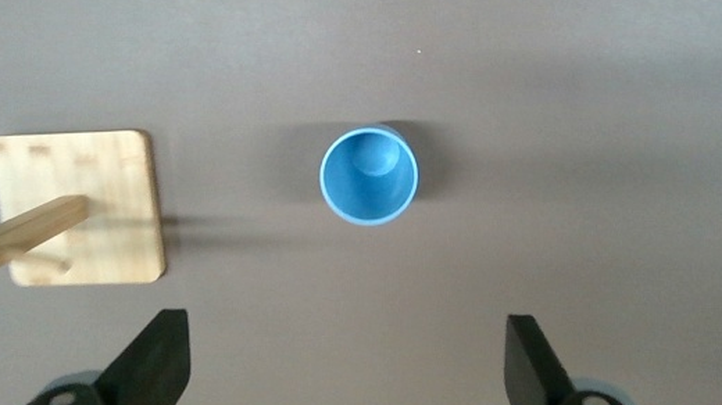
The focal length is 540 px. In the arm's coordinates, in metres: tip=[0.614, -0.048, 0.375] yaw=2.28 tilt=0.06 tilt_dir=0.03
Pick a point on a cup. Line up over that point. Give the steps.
Cup: at (370, 167)
Going straight down, the gripper lands at: (385, 155)
Offset right in the picture ≈ -0.015 m
Offset up in the picture ≈ -0.012 m
Picture right, in the arm's axes = (cos(yaw), sin(yaw)) = (cos(2.28), sin(2.28)) = (-0.651, 0.759)
Picture up, in the arm's axes = (-sin(yaw), cos(yaw)) = (-0.759, -0.651)
Move = offset right × picture right + offset up × picture up = -0.015 × (-0.651, 0.759) + (-0.012) × (-0.759, -0.651) = (0.019, -0.004) m
Target = tip + move = (0.614, -0.048) + (0.019, -0.004) = (0.633, -0.052) m
Distance to move = √(0.019² + (-0.004)²) = 0.019 m
Lined up before the move (within 0.02 m)? 0.019 < 0.02, so yes
